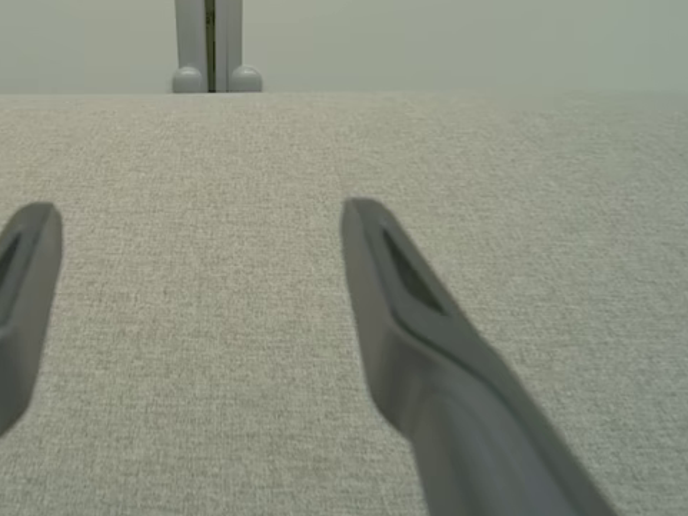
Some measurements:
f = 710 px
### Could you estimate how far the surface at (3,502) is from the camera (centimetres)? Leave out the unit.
22

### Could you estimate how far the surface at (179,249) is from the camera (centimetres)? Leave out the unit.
32

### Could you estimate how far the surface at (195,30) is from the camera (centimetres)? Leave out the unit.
81

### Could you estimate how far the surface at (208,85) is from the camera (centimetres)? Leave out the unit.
86

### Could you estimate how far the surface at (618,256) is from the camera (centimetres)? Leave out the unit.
35

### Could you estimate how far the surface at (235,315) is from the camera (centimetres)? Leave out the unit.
29

